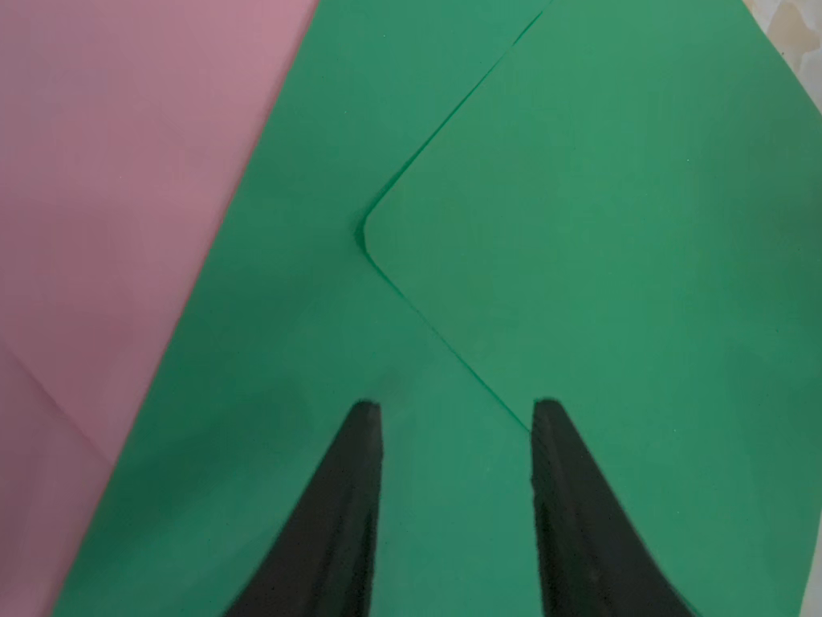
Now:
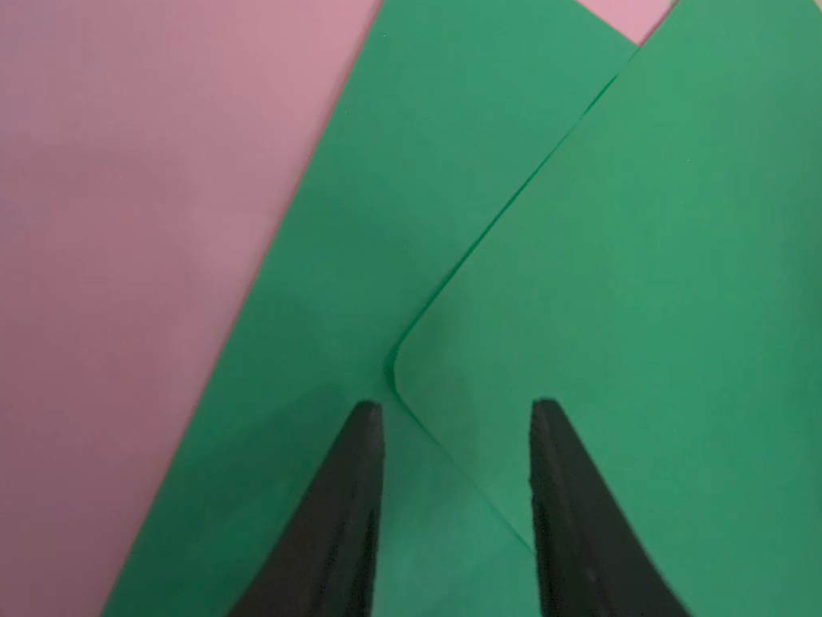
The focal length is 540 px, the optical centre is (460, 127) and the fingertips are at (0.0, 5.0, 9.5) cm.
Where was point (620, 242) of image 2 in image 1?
[549, 147]
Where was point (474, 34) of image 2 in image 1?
out of view
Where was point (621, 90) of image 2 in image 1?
[546, 25]
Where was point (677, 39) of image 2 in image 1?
out of view
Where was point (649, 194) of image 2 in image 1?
[572, 110]
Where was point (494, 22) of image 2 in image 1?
out of view
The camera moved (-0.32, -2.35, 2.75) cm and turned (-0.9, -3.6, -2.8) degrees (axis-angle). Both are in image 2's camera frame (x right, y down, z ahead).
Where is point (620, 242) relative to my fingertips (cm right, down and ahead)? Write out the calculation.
Same point in image 1: (549, 147)
Lens distortion: small
Corrected for the turn = (549, 147) rotated by (0.9, 3.6, 2.8) degrees = (583, 144)
Parallax in y = 144 − 242 = -98 px
Pixels from centre = 144 − 127 = 17 px
Depth = (focal length × move down − pixels from centre × move ahead) ÷ parallax = (540 × (-2.35) − 17 × 2.75) ÷ (-98) = (-1269 − 46.75) ÷ (-98) = -1315.75 ÷ (-98) = 13.4 cm
Right of the camera ≈ 4.0 cm
Down from the camera ≈ 2.7 cm
Offset = (right, down, depth) − fingertips = (4.0, 2.7, 13.4) − (0.0, 5.0, 9.5) = (4.0, -2.3, 3.9) cm
Is that point where the fingertips would close? no
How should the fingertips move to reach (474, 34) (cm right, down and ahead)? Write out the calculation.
Same point in image 1: out of view, so can't triangulate
Estimated depth ≈ 13.3 cm
Right of the camera ≈ 0.4 cm
Down from the camera ≈ -2.1 cm
Offset = (right, down, depth) − fingertips = (0.4, -2.1, 13.3) − (0.0, 5.0, 9.5) = (0.4, -7.1, 3.8) cm
Is that point where the fingertips would close? no
